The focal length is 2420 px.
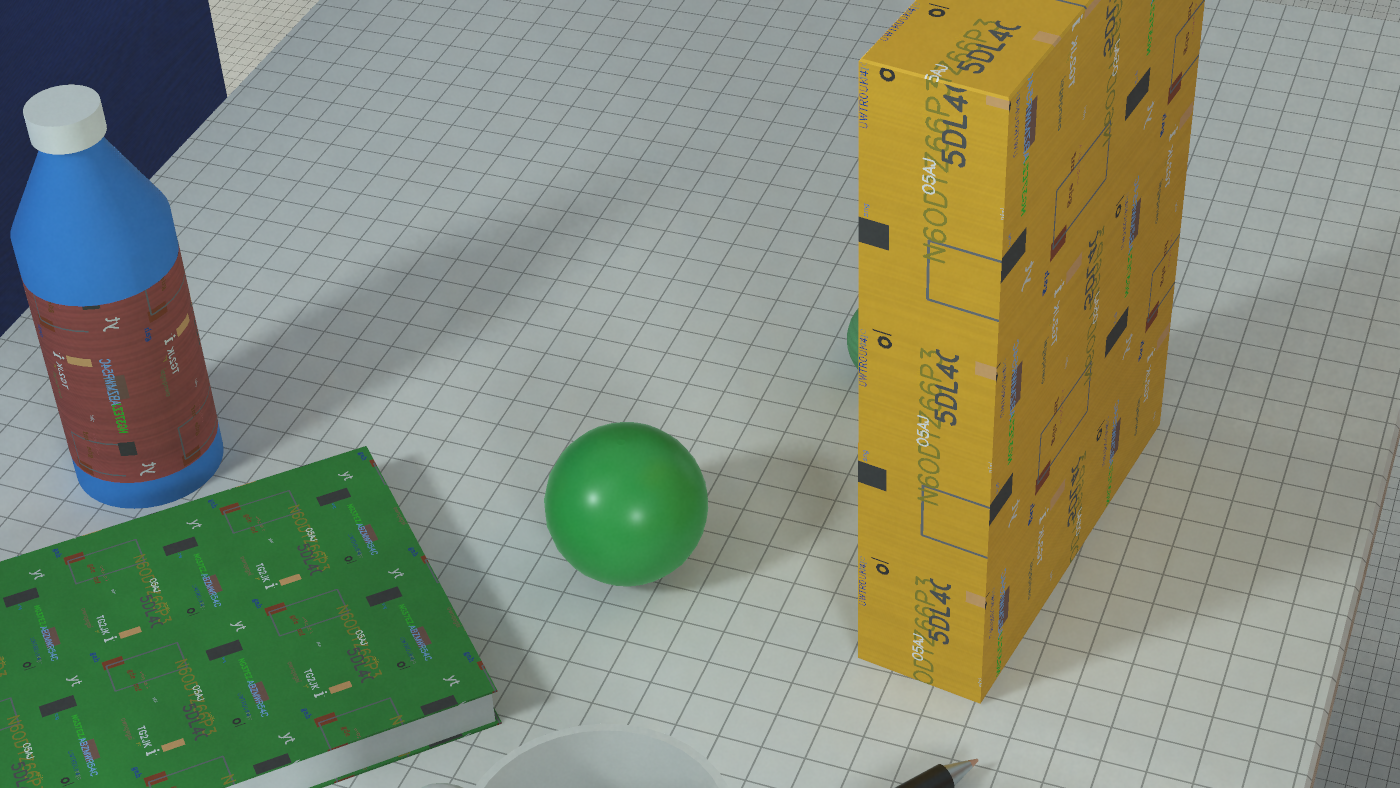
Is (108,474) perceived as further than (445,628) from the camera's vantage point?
Yes

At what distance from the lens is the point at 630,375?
1102 millimetres

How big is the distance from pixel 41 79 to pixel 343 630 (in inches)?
24.95

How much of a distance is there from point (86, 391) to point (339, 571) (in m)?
0.132

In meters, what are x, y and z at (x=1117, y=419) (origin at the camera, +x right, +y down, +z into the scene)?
(0.171, 0.010, 0.993)

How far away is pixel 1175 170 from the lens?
0.958 m

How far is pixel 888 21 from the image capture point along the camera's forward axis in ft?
4.350

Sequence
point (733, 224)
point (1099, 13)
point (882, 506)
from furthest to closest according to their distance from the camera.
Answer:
point (733, 224) > point (882, 506) > point (1099, 13)

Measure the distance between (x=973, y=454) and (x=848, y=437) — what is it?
205 millimetres

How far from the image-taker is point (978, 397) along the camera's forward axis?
842mm

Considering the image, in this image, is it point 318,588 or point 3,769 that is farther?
point 318,588

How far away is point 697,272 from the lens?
3.802ft

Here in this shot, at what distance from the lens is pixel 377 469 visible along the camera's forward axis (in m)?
1.030

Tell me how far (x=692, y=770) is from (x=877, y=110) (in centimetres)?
22.3

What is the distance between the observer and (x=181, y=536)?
1.003 metres

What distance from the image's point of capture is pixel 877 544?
2.999 feet

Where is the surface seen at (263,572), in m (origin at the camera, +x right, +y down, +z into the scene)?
(-0.177, 0.073, 0.985)

